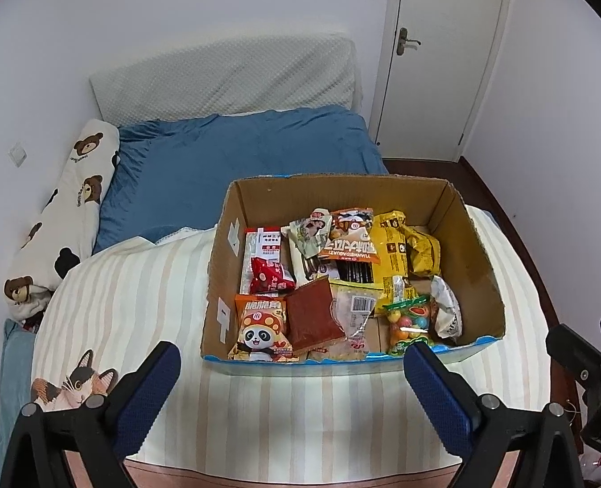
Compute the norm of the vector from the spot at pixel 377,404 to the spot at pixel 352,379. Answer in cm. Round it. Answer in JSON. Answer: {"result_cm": 5}
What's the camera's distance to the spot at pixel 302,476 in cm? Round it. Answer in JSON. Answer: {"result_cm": 24}
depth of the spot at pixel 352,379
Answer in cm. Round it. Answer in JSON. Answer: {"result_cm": 31}
